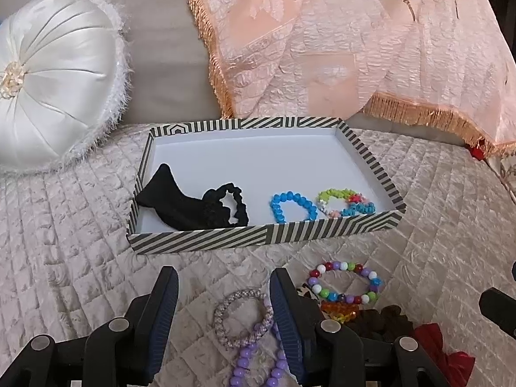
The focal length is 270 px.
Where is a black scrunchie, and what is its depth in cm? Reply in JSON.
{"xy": [183, 212], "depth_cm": 28.6}
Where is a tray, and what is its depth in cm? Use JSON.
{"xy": [268, 156], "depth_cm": 40.1}
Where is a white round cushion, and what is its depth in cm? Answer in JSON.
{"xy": [49, 95], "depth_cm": 34.9}
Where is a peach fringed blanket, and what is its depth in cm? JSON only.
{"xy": [378, 19], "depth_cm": 33.9}
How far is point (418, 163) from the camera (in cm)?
39.5
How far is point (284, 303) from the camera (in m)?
0.09
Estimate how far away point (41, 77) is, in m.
0.34
